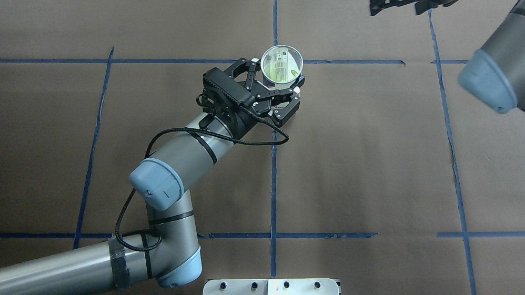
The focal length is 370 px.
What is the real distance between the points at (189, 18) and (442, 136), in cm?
67.4
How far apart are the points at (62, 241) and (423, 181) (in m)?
0.760
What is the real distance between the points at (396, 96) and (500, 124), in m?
0.242
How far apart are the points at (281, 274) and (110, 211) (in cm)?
37.6
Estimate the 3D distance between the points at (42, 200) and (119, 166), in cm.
16.6
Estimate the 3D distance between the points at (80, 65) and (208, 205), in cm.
46.6
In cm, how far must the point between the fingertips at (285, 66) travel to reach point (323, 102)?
20.3
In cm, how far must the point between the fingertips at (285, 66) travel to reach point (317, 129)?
20.8
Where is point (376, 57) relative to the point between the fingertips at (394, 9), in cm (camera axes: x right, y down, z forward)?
2.7, 5.5, 23.8
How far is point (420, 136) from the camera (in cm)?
83.2
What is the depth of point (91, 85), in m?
0.866
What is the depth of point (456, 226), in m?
0.765
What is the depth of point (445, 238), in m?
0.758
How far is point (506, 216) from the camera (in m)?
0.772
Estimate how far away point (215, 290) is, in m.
0.708
